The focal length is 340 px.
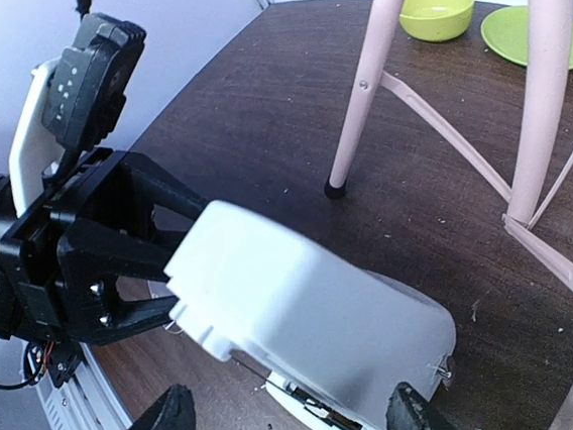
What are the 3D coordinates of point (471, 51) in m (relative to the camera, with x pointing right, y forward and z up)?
(0.229, 0.349, 0.202)

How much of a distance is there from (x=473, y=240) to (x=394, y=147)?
0.408 ft

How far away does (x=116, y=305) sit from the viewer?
0.471 feet

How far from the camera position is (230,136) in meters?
0.447

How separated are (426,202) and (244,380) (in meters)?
0.216

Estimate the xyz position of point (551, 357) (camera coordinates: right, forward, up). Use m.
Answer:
(0.183, 0.173, -0.098)

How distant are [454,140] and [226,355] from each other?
186mm

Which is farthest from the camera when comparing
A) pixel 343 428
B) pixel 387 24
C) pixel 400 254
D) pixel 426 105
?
pixel 400 254

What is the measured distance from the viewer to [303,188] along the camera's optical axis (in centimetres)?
34.5

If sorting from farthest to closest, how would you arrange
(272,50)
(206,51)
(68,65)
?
(206,51)
(272,50)
(68,65)

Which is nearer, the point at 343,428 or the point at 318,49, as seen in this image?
the point at 343,428

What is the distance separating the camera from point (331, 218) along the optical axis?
1.022 feet

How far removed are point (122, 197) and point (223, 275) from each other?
0.418ft

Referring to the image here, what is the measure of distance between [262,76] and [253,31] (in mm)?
194

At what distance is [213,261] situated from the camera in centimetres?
7.8

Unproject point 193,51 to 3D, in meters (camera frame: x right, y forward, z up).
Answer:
(-0.191, 0.632, 0.335)

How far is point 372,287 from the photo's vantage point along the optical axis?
0.292 feet

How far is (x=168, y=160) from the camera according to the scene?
48.4 centimetres

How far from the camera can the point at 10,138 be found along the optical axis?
44.8 cm

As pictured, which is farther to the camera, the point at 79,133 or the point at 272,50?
the point at 272,50

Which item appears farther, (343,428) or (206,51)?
(206,51)

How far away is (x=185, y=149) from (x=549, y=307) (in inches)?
18.56

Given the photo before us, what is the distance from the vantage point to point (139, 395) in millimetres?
293
